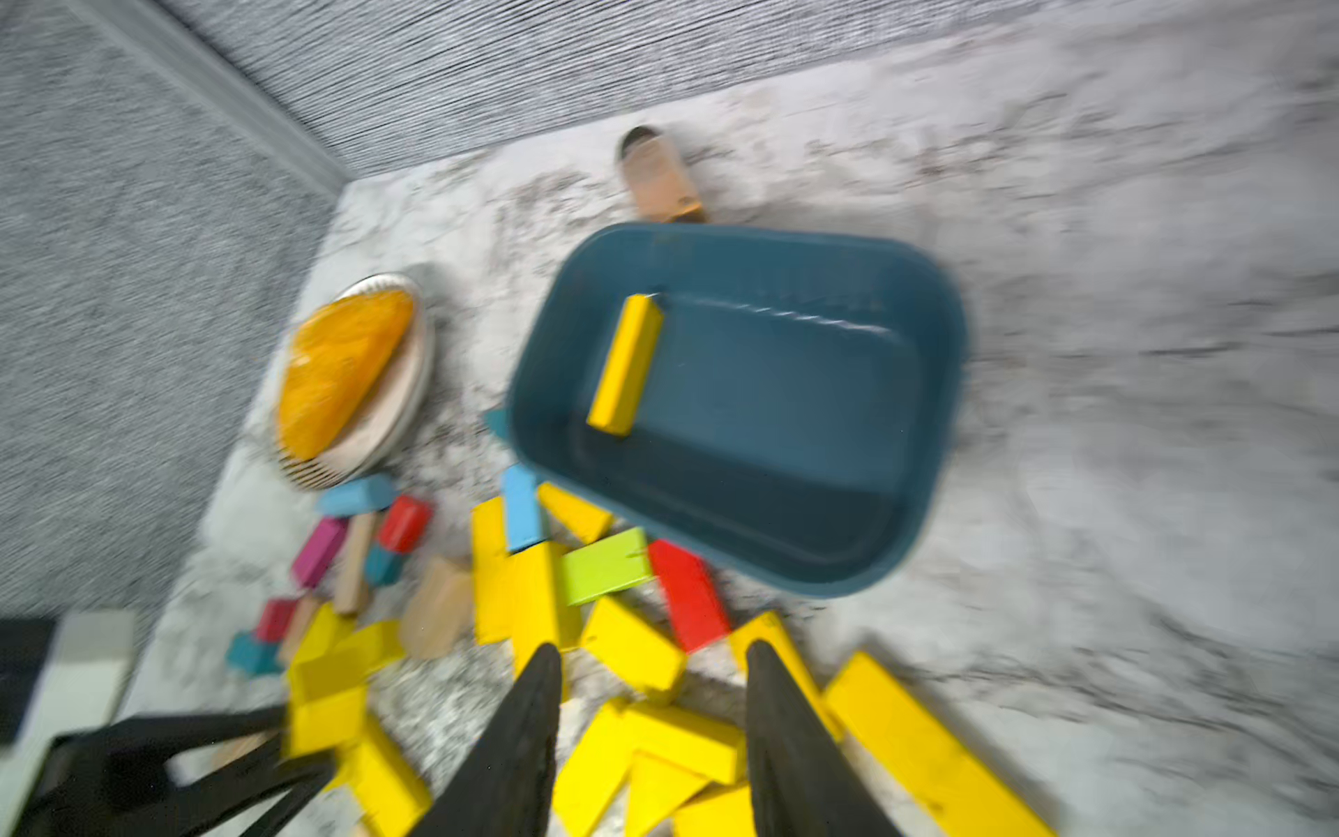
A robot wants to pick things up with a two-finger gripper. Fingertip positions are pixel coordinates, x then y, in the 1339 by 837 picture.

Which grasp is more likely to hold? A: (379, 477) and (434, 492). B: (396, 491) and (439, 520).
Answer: B

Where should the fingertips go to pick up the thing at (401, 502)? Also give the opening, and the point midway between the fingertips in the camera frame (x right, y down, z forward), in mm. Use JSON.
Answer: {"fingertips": [[379, 515], [437, 537]], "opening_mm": 73, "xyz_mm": [-200, 91, 383]}

